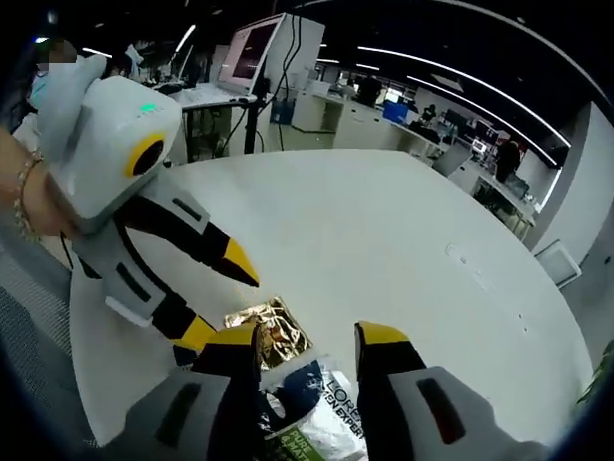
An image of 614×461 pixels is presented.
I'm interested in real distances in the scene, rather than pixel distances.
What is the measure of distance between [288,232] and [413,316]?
0.667 feet

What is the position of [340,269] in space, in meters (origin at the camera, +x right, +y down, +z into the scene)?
(0.043, 0.049, 0.262)

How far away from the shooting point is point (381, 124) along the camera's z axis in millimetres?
2193

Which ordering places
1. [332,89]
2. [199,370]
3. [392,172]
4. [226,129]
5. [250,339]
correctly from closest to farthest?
[199,370] < [250,339] < [392,172] < [226,129] < [332,89]

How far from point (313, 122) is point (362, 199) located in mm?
3430

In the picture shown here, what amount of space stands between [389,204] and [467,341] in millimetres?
315

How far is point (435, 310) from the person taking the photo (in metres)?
0.235

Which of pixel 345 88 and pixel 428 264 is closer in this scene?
pixel 428 264

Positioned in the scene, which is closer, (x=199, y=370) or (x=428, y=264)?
(x=199, y=370)

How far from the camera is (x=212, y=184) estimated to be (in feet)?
1.152

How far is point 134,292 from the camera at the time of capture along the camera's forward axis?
3.42 inches

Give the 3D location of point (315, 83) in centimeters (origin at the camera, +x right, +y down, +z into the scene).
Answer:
(14.3, -240.7, 286.1)

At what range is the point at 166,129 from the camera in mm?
75

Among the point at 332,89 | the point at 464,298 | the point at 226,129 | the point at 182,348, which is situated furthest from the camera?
the point at 332,89

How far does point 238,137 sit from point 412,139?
7.199 ft

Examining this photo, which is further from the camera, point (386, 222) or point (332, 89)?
point (332, 89)

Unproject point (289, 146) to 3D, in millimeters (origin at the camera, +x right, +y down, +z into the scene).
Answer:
(-243, -1130, 2688)

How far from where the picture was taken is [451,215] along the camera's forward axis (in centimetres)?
48.4

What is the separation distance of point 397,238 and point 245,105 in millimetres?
469

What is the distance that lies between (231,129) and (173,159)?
61.3 cm

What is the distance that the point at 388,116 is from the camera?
7.338 feet

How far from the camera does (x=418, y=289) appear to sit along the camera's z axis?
0.259 metres

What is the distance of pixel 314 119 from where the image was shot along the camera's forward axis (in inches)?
129.75
